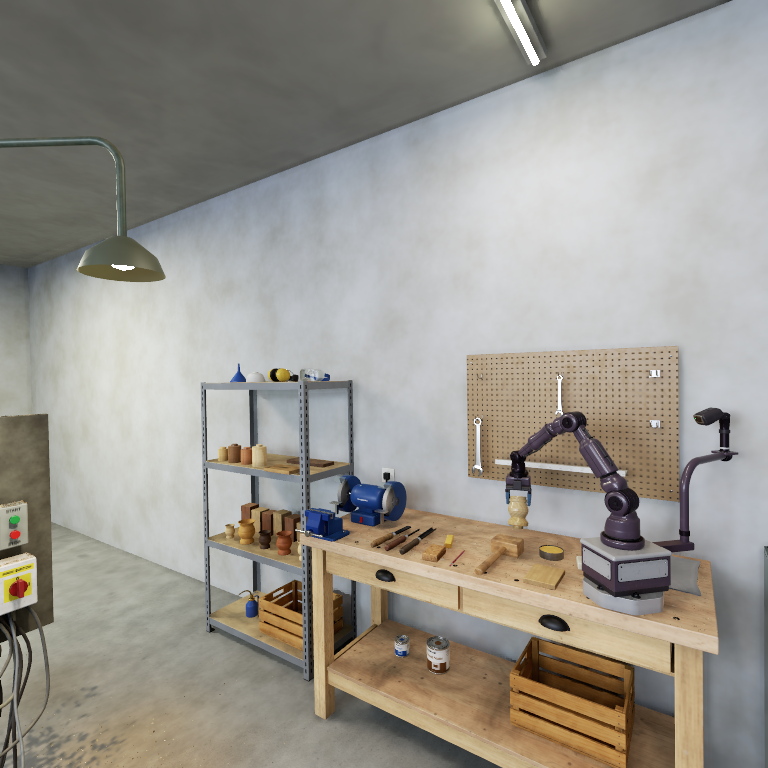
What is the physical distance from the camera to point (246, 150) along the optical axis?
9.005ft

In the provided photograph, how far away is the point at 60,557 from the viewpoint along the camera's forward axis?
13.714 ft

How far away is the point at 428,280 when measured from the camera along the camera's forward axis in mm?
2433

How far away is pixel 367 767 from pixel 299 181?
3.132m

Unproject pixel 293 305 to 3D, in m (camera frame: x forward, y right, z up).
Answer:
(3.001, -0.599, 0.520)

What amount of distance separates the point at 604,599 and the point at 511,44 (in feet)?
7.078

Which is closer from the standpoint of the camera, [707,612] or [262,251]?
[707,612]

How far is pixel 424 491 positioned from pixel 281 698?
1.258 meters

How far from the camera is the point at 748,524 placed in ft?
5.574

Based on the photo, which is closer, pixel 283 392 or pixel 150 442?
pixel 283 392

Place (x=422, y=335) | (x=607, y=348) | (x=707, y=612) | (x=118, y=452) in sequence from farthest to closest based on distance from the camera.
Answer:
1. (x=118, y=452)
2. (x=422, y=335)
3. (x=607, y=348)
4. (x=707, y=612)

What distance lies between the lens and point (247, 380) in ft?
9.367

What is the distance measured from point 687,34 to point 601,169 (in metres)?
0.539

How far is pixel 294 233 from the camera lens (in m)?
2.982

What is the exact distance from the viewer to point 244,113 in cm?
236.3

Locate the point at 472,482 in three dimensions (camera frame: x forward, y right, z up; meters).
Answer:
(2.316, 0.452, -0.503)

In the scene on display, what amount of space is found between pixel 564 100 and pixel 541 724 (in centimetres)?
257.7

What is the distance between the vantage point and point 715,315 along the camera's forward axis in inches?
68.56

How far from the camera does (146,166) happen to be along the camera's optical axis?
9.610 ft

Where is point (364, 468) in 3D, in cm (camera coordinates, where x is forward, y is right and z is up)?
(270.0, -11.6, -50.3)

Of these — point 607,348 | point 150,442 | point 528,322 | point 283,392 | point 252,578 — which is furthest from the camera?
point 150,442

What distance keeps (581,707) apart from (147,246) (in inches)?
171.25

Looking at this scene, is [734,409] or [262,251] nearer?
[734,409]
